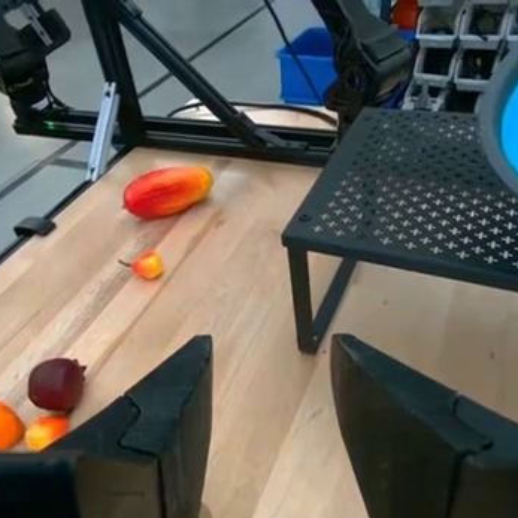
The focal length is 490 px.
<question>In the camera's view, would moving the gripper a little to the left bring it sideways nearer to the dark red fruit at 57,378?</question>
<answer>yes</answer>
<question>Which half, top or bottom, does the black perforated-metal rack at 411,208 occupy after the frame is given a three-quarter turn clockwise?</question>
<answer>top</answer>
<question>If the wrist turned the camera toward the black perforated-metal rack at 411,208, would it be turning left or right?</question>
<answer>right</answer>
